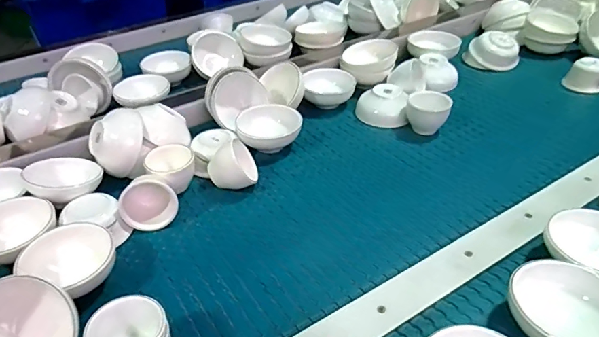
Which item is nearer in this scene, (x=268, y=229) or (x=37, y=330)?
(x=37, y=330)

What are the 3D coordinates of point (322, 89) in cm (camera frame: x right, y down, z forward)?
(4.5, -15.6, 89.9)

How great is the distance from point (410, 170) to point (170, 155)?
397 mm

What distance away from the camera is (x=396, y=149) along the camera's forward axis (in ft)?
2.65

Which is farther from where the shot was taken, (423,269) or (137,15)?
(137,15)

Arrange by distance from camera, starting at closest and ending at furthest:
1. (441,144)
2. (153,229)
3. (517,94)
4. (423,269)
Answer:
(423,269) → (153,229) → (441,144) → (517,94)

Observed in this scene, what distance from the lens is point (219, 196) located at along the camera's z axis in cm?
70.8

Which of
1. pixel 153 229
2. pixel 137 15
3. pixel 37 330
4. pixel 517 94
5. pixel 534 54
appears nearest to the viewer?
pixel 37 330

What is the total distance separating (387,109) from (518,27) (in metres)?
0.52

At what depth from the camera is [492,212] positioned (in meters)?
0.66

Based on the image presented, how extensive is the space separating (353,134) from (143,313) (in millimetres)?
512

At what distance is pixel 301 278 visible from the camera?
22.57 inches

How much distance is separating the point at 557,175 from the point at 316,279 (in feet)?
1.42

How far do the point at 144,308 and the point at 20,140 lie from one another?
1.594ft

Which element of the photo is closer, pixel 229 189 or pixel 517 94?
pixel 229 189

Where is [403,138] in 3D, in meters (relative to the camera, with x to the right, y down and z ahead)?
(0.189, -0.054, 0.834)

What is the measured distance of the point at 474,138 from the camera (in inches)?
32.82

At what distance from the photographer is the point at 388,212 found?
2.240 feet

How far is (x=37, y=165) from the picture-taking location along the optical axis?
0.68m

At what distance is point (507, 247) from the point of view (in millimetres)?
603

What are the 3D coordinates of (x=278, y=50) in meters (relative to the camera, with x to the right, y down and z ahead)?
(-0.049, -0.267, 1.027)

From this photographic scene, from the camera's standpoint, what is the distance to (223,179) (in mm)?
695
